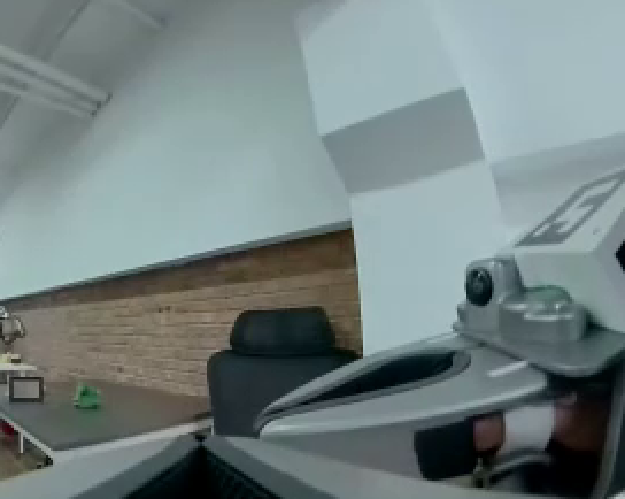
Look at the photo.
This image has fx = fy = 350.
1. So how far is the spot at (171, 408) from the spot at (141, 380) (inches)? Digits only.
23.4
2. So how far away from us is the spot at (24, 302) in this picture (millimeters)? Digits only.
2801
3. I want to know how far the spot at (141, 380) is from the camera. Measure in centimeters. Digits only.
177.7
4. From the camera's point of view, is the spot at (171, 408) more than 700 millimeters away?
yep
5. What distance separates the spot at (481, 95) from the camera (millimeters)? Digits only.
1041
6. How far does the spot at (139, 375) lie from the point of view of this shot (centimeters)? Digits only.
178.6
